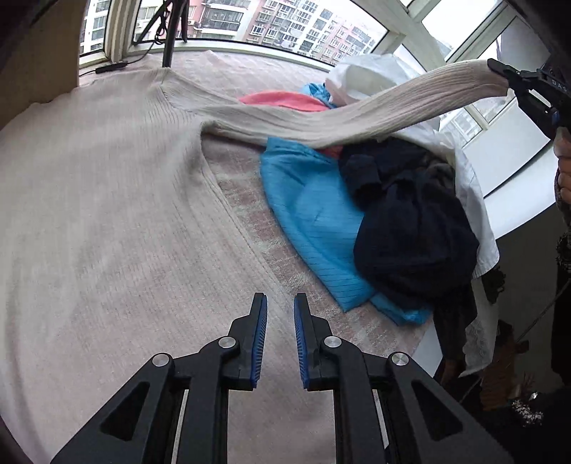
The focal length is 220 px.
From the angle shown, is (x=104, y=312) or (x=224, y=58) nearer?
(x=104, y=312)

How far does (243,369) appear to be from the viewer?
66mm

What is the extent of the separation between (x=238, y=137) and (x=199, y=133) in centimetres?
4.8

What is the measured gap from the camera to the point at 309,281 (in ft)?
0.629

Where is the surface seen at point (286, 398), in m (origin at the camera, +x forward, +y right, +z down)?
(0.133, 0.003, 0.117)

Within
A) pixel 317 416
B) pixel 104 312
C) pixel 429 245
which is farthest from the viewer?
pixel 429 245

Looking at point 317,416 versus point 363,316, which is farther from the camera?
point 363,316

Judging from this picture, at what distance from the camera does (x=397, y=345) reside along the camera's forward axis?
0.666ft

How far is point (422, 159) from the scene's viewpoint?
24.4 cm

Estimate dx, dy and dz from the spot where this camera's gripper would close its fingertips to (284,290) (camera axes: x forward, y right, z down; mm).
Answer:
(46, 1, 6)

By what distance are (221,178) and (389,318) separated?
0.753 feet

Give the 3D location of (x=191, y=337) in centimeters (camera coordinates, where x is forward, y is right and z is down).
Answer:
(12.6, -6.0, 6.3)

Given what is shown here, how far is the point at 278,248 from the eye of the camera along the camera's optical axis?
0.631 feet

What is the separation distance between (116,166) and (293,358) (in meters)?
0.224

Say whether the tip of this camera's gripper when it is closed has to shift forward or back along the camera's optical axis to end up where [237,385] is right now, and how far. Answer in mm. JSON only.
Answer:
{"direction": "back", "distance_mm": 68}

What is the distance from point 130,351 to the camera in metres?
0.103

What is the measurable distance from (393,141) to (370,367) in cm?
29.2

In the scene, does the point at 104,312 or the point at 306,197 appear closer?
the point at 104,312

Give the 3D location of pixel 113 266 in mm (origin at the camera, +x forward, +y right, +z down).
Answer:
(120, -119, 18)

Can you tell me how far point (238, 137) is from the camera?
0.232 m

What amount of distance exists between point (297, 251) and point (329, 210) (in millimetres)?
57

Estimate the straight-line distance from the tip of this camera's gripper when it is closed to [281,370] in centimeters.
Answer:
6.2

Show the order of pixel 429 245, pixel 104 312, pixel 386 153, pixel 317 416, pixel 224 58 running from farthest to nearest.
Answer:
pixel 224 58 > pixel 386 153 > pixel 429 245 > pixel 317 416 > pixel 104 312

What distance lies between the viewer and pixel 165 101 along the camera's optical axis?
8.72 inches

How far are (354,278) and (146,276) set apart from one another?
0.176m

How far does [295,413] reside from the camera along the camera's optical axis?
12.9 centimetres

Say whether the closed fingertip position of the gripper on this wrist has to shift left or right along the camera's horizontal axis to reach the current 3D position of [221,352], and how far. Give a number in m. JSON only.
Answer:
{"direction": "left", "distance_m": 0.022}
